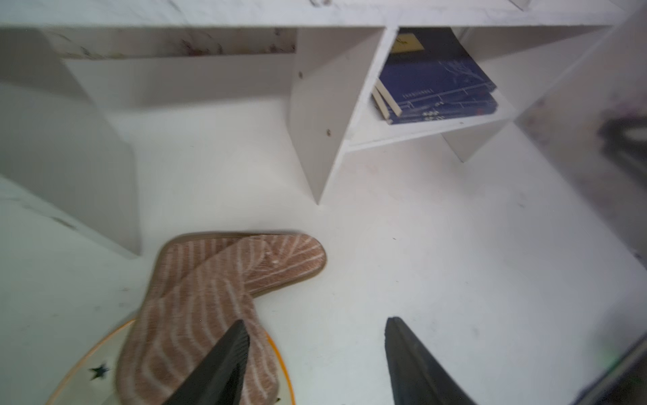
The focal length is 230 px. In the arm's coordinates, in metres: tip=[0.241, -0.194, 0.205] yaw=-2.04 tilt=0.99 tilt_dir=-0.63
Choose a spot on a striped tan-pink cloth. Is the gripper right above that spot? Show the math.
Striped tan-pink cloth: at (210, 272)
Where the gripper would land: (282, 331)
Error right in the image ≈ -0.086 m
Error up in the image ≈ 0.055 m
Image right, in the arm's axes = (cos(yaw), sin(yaw)) = (cos(-2.04), sin(-2.04)) = (-0.452, -0.892)
Image up, in the arm's axes = (-sin(yaw), cos(yaw)) = (0.892, -0.452)
Move = error right × image right + error up × image up = -0.086 × (-0.452, -0.892) + 0.055 × (0.892, -0.452) = (0.088, 0.052) m
Goal = tip + move = (0.241, -0.194) + (0.088, 0.052) = (0.329, -0.142) m
Distance to move = √(0.088² + 0.052²) = 0.102 m
Lined up (within 0.02 m)? 0.102 ≥ 0.02, so no
